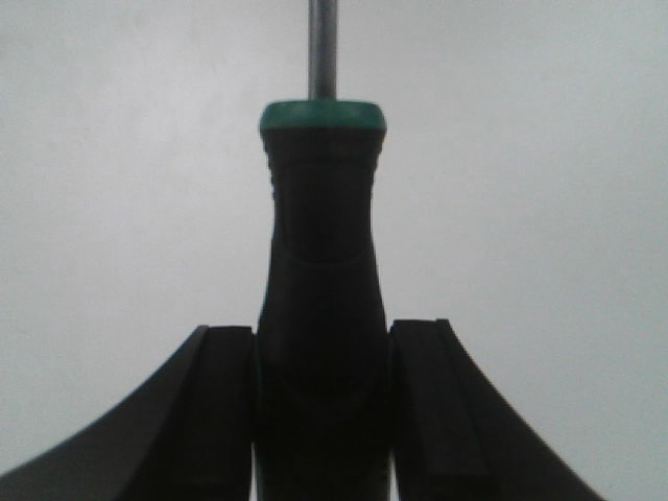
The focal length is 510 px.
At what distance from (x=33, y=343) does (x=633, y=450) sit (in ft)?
1.14

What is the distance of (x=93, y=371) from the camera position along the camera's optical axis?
303 millimetres

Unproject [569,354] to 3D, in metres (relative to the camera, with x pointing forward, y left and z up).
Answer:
(0.298, -0.141, -0.072)

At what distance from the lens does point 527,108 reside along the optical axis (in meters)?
0.32

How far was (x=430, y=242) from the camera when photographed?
311 mm

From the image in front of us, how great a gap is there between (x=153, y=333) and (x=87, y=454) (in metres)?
0.25

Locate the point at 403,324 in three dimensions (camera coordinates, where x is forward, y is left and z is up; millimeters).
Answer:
(103, -16, -19)

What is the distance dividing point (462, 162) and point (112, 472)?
0.948 ft

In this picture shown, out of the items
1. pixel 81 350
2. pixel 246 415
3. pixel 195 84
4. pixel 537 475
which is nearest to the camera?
pixel 537 475

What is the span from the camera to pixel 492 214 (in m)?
0.31

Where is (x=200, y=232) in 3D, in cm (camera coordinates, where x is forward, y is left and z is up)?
(31.6, 7.5, -0.3)

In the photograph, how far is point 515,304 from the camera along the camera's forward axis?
0.994 feet

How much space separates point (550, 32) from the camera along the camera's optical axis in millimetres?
331

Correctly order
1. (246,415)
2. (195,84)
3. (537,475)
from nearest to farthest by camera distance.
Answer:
(537,475), (246,415), (195,84)

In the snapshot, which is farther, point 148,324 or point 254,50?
point 254,50

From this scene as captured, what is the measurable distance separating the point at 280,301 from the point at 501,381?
24.1 centimetres

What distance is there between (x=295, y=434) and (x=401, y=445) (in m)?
0.02

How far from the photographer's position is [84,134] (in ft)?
1.08

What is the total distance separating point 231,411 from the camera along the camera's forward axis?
0.270ft

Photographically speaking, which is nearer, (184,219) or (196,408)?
(196,408)

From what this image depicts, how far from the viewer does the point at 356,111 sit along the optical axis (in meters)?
0.09

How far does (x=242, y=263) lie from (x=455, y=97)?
168 mm
